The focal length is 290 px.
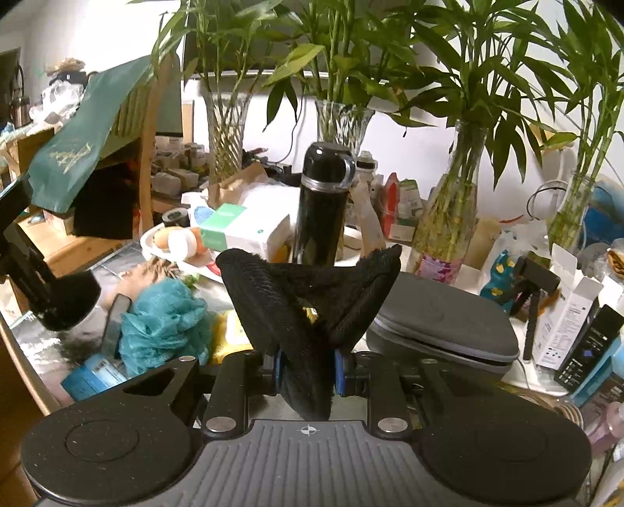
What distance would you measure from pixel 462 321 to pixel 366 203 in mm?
223

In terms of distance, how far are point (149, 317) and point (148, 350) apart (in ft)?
0.117

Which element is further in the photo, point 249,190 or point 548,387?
point 249,190

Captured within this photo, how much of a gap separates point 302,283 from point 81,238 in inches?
29.85

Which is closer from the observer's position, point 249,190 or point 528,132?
point 528,132

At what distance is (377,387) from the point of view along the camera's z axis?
2.89 inches

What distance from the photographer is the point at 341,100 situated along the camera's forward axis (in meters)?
0.409

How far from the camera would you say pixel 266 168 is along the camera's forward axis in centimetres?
87.1

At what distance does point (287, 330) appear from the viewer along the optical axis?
10.6cm

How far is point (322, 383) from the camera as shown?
0.346ft

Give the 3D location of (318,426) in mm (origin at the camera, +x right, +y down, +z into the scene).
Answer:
(2, 34, 58)

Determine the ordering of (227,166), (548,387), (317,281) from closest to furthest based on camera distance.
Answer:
(317,281), (548,387), (227,166)

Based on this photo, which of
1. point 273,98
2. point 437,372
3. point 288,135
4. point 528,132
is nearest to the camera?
point 437,372

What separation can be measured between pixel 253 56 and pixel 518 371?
2.354 ft

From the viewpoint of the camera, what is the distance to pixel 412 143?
2.857 ft

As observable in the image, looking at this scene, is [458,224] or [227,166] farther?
[227,166]

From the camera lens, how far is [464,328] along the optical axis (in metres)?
0.321

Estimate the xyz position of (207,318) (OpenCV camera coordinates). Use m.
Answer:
(-0.120, 0.056, 0.332)

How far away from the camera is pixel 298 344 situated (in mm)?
105

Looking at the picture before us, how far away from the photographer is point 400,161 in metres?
0.915

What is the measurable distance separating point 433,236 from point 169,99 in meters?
0.837

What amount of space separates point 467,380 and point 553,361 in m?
0.446

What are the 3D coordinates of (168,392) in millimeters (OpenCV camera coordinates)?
(-37, 31, 66)
